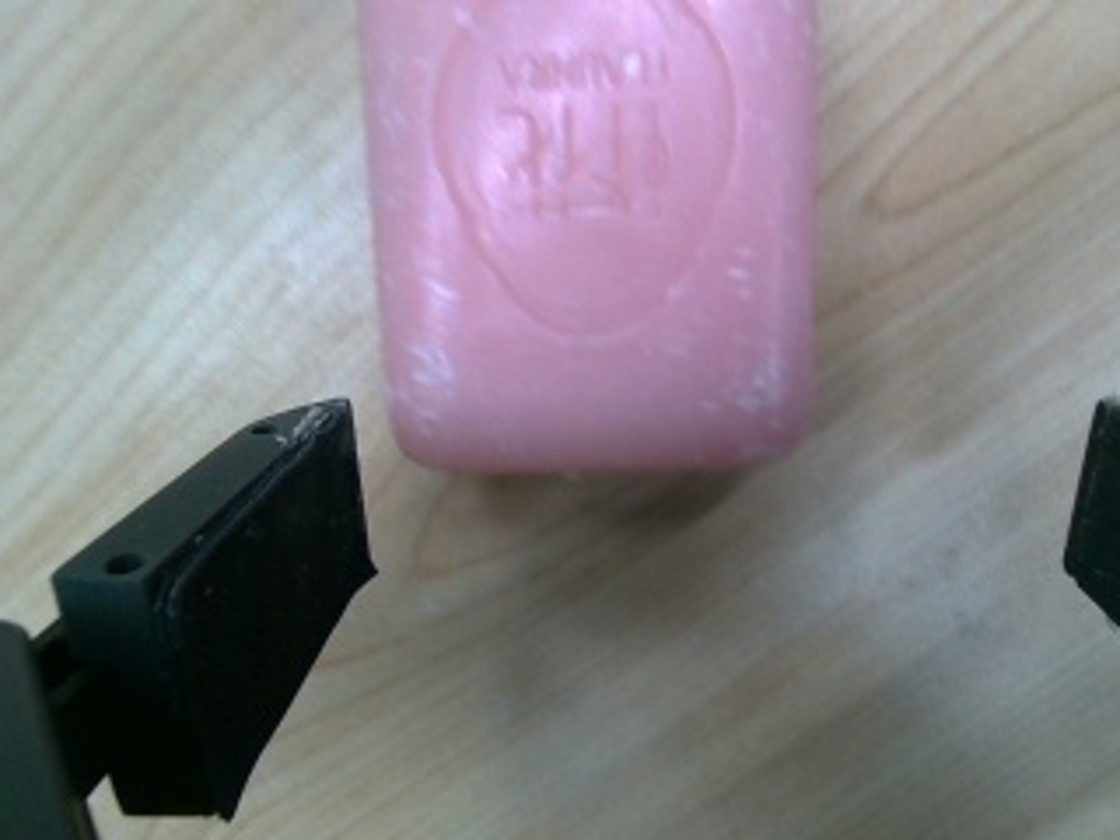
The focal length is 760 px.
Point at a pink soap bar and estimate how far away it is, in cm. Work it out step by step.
Location: (593, 127)
Opposite edges: (376, 236), (813, 236)
Apparent size = 813 − 376 = 437 px
True size ≈ 5.0 cm
Distance from the camera = focal length × true size / apparent size = 760 × 5.0 / 437 = 8.7 cm
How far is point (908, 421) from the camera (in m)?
0.117
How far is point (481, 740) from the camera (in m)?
0.129
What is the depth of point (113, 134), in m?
0.112
